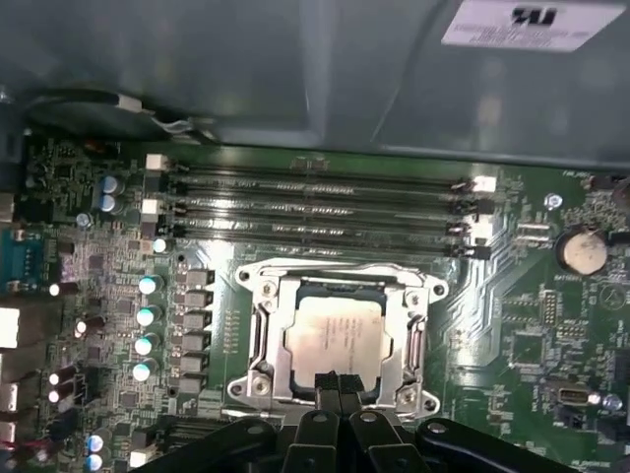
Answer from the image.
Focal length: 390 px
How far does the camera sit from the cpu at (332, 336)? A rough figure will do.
~18 centimeters
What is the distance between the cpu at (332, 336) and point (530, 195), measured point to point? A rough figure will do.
~12 centimeters
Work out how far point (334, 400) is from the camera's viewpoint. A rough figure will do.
~14 centimeters
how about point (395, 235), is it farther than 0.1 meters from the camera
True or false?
true
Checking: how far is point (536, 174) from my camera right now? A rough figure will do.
~19 centimeters
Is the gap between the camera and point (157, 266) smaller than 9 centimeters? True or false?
false
